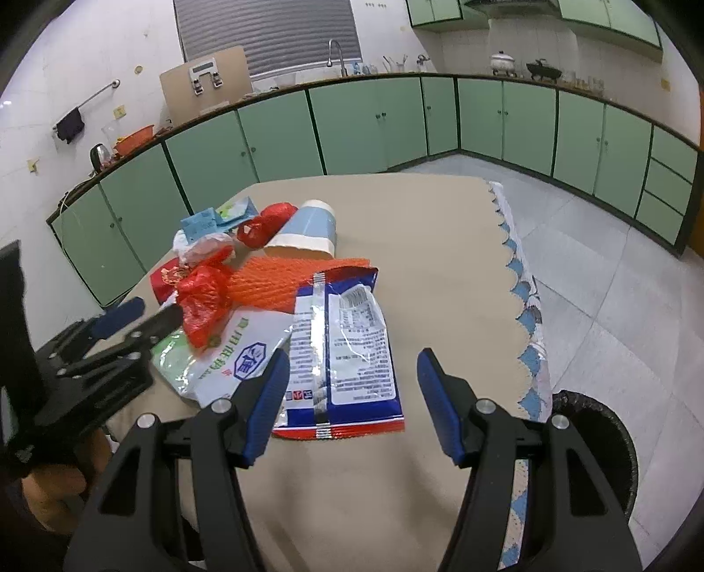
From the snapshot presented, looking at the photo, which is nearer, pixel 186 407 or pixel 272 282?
pixel 186 407

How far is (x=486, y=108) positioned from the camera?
5.262 feet

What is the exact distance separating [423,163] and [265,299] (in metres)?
2.127

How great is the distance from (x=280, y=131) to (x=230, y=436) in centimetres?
163.0

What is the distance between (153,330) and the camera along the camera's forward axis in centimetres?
13.5

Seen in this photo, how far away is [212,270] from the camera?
0.243 meters

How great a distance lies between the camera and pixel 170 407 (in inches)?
7.26

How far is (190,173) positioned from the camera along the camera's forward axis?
1.183 metres

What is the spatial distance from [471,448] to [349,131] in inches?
71.60

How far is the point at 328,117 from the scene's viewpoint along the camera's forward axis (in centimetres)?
141.6

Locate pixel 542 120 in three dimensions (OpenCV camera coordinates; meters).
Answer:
(1.335, -1.185, 1.266)

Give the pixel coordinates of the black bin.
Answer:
(616, 445)

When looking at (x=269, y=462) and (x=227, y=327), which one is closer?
(x=269, y=462)

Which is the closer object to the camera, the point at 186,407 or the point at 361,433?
the point at 361,433

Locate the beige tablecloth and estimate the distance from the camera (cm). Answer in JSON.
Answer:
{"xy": [418, 229], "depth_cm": 32.0}

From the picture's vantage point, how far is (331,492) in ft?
0.428

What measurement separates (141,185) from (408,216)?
1.478m

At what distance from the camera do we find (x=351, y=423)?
160 mm

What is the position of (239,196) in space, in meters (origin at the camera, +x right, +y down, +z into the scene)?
(-0.264, -0.212, 0.556)
